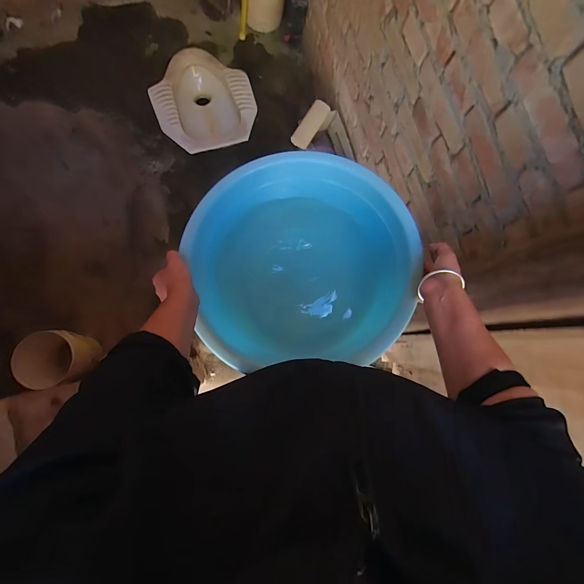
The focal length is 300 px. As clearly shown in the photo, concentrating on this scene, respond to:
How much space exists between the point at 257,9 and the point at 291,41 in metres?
0.179

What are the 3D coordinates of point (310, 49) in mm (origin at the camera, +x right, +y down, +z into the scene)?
(77, -1012, 1272)

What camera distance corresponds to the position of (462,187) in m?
0.685

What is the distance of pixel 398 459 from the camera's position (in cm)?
19.6

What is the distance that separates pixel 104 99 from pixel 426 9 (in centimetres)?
149.0

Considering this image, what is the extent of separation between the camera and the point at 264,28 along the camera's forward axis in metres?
1.337

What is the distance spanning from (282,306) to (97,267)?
849mm

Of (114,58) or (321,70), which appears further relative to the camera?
(114,58)

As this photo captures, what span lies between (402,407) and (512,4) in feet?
2.231

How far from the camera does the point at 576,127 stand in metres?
0.453

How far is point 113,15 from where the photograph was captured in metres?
1.328

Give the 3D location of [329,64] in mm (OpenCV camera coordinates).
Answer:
(139, -854, 1144)

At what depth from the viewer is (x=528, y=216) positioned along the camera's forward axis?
1.805 feet

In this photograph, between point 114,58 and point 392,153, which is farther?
point 114,58

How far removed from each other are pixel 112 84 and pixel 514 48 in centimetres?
166.3

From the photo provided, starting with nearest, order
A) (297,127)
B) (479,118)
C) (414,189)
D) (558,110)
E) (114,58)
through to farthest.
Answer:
(558,110)
(479,118)
(414,189)
(297,127)
(114,58)

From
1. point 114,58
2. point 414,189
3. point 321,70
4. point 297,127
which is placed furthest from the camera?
point 114,58

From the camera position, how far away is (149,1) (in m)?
1.315

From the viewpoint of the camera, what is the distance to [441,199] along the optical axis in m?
0.760

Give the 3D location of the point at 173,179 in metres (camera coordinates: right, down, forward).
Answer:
(-0.470, -0.446, 1.210)

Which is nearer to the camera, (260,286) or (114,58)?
(260,286)

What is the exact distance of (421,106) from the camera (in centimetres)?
74.8

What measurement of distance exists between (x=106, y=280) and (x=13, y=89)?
0.949 m
